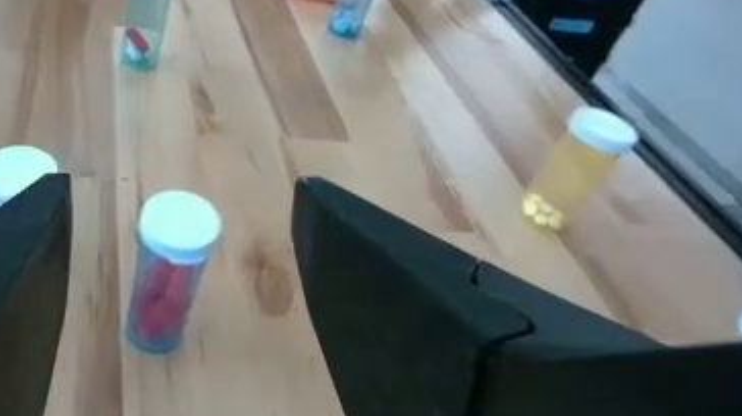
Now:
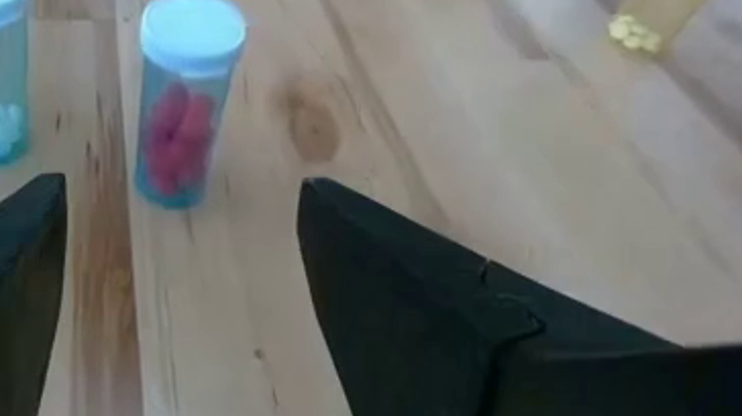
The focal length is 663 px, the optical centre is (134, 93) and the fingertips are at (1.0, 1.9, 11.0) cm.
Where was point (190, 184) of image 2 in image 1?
[171, 335]
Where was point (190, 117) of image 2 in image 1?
[174, 282]
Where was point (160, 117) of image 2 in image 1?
[149, 281]
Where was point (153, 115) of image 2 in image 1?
[144, 279]
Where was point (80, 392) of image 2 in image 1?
out of view
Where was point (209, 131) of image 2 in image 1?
[188, 295]
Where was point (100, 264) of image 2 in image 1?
[97, 396]
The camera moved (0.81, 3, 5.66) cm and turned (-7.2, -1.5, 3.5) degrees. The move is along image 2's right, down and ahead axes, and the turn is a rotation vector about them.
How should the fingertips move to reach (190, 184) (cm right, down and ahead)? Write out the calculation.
Match in image 1: (171, 335)
Lens distortion: small
Without the rotation = (171, 335) rotated by (7.2, 1.5, -3.5) degrees = (199, 242)
Disparity in y = 242 - 184 = 58 px
Pixels from centre = 242 - 93 = 149 px
Depth = (focal length * move down - pixels from centre * move ahead) / disparity = (663 * 3 - 149 * 5.66) / 58 = (1989 - 843.34) / 58 = 1145.66 / 58 = 19.8 cm
Right of the camera = (x - centre x) * depth / focal length = (190 - 134) * 19.8 / 663 = 1.7 cm
Down from the camera = (y - centre y) * depth / focal length = (184 - 93) * 19.8 / 663 = 2.7 cm
Offset = (right, down, depth) - fingertips = (1.7, 2.7, 19.8) - (1.0, 1.9, 11.0) = (0.7, 0.8, 8.8) cm
Would closing now pinch that exact spot? no
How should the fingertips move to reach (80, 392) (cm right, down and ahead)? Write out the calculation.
Match in image 1: out of view, so can't triangulate
Depth by eye ~ 15.8 cm
Right of the camera = (x - centre x) * depth / focal length = (80 - 134) * 15.8 / 663 = -1.3 cm
Down from the camera = (y - centre y) * depth / focal length = (392 - 93) * 15.8 / 663 = 7.1 cm
Offset = (right, down, depth) - fingertips = (-1.3, 7.1, 15.8) - (1.0, 1.9, 11.0) = (-2.3, 5.2, 4.8) cm
Would closing now pinch that exact spot? no
